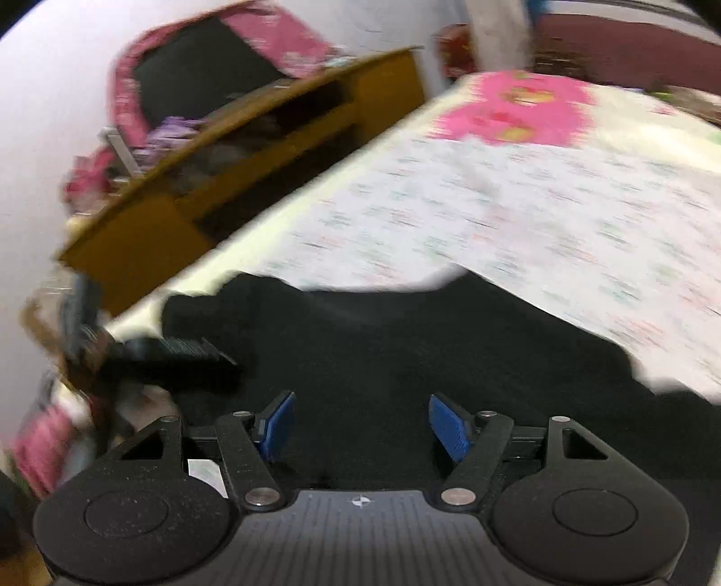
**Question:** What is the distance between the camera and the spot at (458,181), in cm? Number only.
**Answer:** 42.1

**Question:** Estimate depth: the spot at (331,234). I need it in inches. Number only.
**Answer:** 16.9

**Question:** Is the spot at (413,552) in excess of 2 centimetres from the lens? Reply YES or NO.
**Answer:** YES

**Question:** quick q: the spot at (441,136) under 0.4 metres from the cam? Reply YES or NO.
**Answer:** NO

